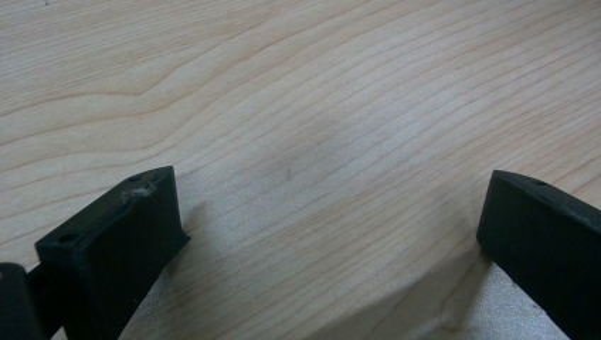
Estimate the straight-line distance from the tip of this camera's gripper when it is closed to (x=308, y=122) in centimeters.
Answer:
2.6

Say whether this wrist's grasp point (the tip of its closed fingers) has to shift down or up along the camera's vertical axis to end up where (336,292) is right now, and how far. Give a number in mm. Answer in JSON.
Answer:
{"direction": "down", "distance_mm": 28}

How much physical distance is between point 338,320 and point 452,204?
0.173 ft

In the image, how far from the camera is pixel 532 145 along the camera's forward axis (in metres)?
0.111

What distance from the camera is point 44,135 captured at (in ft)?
0.363

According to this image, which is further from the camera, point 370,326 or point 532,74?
point 532,74

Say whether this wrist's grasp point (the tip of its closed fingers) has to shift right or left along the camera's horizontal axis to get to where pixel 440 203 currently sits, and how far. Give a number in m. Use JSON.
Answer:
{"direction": "right", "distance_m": 0.037}

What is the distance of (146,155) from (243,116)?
3.7 centimetres

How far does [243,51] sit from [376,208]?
0.275 ft

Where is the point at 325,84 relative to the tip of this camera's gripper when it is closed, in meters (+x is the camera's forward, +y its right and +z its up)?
(0.008, 0.000, 0.041)

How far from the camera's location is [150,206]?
0.071m

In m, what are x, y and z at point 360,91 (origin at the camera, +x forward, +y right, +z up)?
(0.121, 0.024, 0.031)

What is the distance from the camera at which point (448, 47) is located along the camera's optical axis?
0.428 feet

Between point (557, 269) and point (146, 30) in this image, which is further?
point (146, 30)

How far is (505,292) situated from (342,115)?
0.077m

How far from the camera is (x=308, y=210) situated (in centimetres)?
10.0

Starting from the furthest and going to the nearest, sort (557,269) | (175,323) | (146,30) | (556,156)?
(146,30)
(556,156)
(175,323)
(557,269)

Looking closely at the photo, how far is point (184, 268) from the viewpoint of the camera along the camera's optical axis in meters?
0.092

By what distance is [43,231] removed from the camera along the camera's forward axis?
0.096m

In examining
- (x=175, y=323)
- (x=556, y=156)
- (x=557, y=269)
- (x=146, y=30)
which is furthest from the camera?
(x=146, y=30)

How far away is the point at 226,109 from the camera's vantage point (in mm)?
116

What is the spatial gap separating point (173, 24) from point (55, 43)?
49mm

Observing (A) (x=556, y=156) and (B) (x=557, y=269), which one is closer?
(B) (x=557, y=269)

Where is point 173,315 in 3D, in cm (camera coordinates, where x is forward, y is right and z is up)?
(8.7, -3.6, -4.1)

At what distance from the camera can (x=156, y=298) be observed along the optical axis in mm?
89

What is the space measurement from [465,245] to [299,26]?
10.9cm

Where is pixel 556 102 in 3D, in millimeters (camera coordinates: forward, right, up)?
(119, 100, 26)
